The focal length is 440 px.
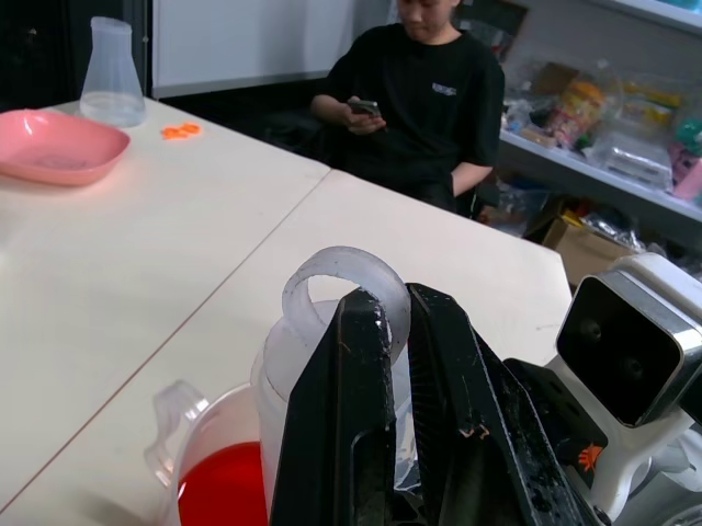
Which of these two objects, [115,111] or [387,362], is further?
[115,111]

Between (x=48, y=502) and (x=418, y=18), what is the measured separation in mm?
1184

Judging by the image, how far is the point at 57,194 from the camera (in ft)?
1.525

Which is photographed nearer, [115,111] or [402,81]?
[115,111]

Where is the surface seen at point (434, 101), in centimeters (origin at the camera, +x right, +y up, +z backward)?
(23.3, 43.8, -115.5)

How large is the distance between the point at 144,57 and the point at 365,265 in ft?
3.452

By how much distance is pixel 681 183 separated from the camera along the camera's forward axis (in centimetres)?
133.1

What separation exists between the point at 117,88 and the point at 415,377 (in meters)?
0.686

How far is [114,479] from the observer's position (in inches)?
10.23

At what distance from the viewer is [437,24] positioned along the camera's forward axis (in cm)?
109.7

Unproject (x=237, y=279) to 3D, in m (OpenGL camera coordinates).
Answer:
(-0.110, -0.015, -0.436)

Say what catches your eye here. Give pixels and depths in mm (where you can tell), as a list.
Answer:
- person (423,98): 1160 mm
- whitish plunger ring (319,275)

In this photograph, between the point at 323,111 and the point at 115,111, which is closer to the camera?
the point at 115,111

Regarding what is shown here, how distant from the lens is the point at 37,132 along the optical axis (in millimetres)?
520

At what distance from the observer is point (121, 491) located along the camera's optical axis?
0.256 meters

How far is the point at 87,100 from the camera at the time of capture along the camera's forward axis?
0.608 meters

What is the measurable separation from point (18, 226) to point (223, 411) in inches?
13.00

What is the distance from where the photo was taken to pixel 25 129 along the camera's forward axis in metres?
0.512
